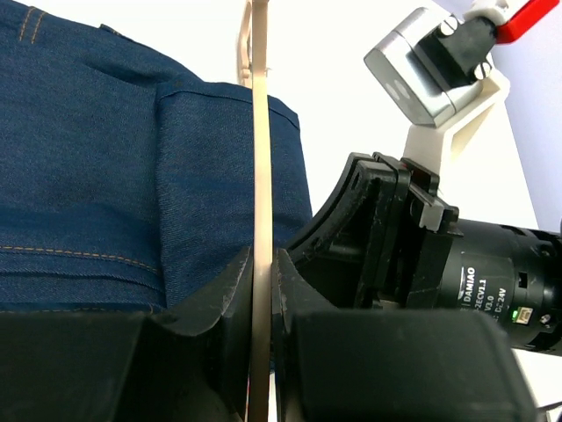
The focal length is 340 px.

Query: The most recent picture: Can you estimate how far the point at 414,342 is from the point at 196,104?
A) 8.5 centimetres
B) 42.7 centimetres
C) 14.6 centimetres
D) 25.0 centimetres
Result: D
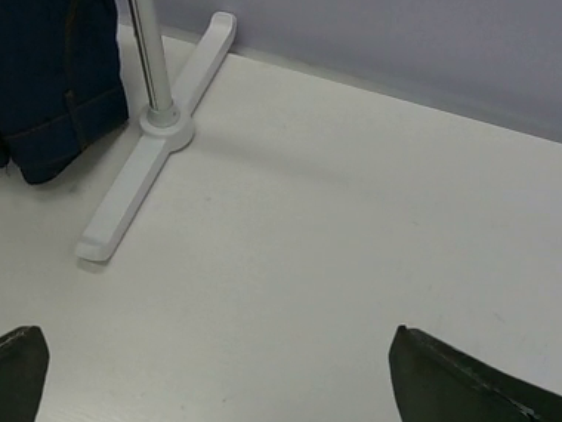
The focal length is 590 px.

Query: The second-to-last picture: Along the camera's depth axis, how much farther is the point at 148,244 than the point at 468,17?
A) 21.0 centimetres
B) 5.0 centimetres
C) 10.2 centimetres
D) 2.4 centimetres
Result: C
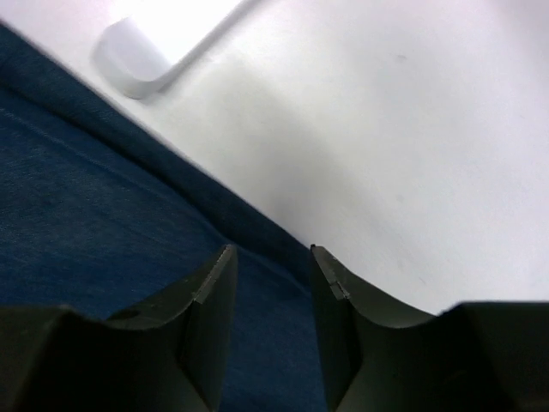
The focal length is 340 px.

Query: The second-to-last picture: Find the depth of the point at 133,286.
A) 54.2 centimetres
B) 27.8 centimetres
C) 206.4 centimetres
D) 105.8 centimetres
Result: A
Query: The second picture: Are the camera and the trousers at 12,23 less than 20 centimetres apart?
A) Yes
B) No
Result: B
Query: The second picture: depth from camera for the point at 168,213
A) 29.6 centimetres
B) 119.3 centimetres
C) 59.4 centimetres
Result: C
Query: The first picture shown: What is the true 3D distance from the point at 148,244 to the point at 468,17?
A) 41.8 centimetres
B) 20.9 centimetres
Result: B
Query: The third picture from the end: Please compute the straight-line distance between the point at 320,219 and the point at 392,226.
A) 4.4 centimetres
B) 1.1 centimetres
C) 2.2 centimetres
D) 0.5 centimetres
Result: A
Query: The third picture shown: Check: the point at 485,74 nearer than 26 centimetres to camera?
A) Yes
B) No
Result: A
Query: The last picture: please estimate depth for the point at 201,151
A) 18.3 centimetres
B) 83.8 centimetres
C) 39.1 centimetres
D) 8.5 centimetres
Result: A
